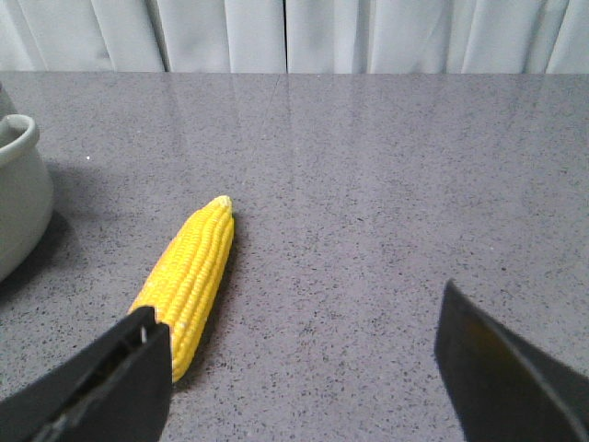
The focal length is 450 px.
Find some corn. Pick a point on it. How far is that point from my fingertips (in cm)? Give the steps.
Where the fingertips would meet: pixel (303, 334), depth ≈ 11.7 cm
Corn: pixel (180, 285), depth ≈ 30.9 cm
Ahead = object depth - fingertip depth = 30.9 - 11.7 = 19.2 cm
Right of the fingertips ≈ -7.8 cm
Down from the fingertips ≈ 1.9 cm
Distance = √(ahead² + right² + down²) = √(19.2² + (-7.8)² + 1.9²) = 20.8 cm
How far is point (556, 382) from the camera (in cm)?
7.5
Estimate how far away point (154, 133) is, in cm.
57.6
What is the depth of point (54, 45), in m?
0.73
